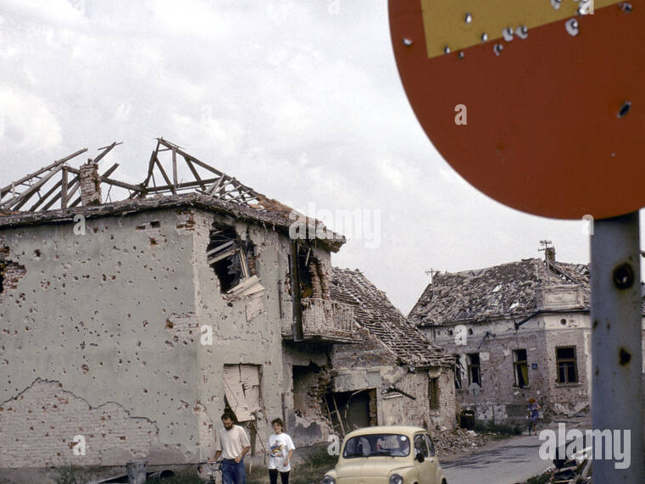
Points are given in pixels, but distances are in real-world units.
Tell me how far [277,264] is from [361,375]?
20.7ft

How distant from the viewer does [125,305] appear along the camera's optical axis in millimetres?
21427

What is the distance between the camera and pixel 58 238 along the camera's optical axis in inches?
867

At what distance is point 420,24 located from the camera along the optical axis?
1.54 metres

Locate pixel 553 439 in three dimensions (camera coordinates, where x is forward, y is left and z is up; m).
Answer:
(19.69, -5.25, -4.50)

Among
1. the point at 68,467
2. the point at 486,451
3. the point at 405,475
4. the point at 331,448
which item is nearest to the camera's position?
the point at 405,475

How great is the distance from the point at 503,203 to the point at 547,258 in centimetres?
4973

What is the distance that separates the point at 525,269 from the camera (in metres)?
49.0

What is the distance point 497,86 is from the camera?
4.76ft

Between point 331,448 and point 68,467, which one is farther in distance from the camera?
point 331,448

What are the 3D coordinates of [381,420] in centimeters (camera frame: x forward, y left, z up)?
(3028, -207, -622)

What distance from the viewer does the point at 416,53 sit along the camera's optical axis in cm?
154

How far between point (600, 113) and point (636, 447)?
1.72ft

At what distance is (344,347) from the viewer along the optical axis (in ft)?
97.1

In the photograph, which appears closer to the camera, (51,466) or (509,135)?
(509,135)

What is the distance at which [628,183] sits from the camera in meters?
1.34

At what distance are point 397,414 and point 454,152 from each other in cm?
3090

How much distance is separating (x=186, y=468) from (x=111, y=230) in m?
6.10

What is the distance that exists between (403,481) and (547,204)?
13.0 metres

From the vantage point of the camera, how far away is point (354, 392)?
98.4ft

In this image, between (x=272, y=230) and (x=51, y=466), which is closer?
(x=51, y=466)

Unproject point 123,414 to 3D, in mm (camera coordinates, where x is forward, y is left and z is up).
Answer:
(21042, 4813, -4183)

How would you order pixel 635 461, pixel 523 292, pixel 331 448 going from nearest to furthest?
1. pixel 635 461
2. pixel 331 448
3. pixel 523 292
